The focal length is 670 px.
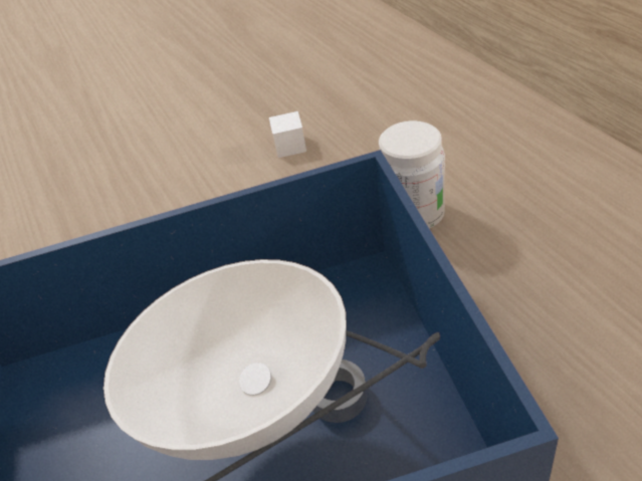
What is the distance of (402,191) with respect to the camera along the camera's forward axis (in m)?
0.553

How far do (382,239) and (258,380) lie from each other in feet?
0.769

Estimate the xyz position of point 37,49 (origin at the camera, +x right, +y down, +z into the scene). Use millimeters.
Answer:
(-476, -321, 1127)

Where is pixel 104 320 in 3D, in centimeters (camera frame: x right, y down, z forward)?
(-20.4, 7.6, 62.8)

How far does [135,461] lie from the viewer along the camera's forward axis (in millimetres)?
538

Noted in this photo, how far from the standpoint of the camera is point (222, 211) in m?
0.583

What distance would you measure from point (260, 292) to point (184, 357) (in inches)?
2.99

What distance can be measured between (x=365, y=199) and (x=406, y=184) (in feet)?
0.154

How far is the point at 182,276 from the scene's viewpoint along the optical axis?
619mm

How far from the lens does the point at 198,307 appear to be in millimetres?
520

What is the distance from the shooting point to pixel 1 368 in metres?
0.628

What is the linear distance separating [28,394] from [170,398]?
0.200 meters

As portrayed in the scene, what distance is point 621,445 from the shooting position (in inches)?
19.62

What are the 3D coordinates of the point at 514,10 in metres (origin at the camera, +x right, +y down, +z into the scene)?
(0.261, -0.310, 0.924)

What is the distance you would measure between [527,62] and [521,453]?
0.694 meters

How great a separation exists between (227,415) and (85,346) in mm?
234

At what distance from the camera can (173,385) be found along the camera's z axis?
490mm

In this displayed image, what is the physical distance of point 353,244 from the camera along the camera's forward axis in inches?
25.72
